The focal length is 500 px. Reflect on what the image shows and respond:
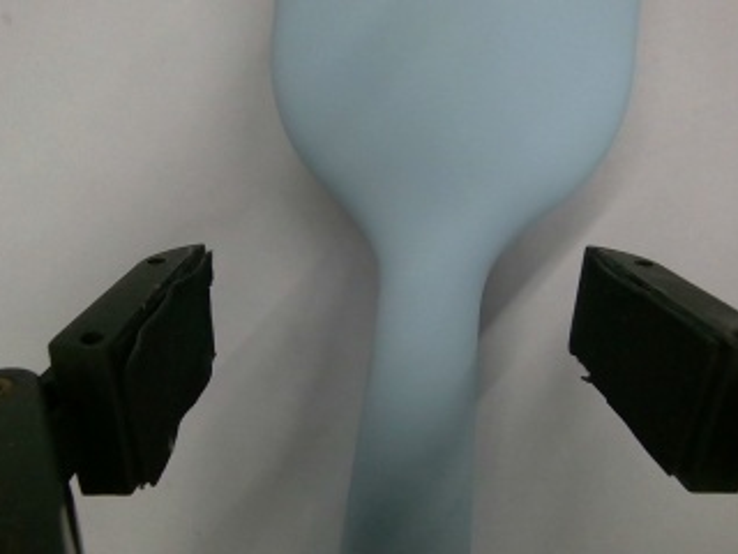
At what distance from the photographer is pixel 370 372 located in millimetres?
100

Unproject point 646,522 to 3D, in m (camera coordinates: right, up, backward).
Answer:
(0.068, -0.061, -0.123)

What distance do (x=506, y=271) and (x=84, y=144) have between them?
114mm

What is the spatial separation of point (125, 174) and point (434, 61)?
0.084 metres

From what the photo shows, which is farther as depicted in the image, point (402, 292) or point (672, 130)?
point (672, 130)

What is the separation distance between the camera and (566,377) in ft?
0.412

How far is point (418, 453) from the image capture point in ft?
0.309

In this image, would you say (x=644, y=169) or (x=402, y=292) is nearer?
(x=402, y=292)

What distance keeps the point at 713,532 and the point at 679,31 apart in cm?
12.9

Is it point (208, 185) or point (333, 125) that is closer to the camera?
point (333, 125)

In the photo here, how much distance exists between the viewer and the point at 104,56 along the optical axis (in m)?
0.131

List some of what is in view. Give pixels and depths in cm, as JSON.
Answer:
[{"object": "handle", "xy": [418, 382], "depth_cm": 9.5}]

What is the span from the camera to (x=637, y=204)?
0.130m

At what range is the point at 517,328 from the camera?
0.126m

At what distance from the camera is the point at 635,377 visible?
83 mm

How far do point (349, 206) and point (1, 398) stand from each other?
0.210ft

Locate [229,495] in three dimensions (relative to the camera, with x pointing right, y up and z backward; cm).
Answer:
(-3.4, -5.3, -12.1)

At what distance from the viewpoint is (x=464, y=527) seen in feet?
0.313
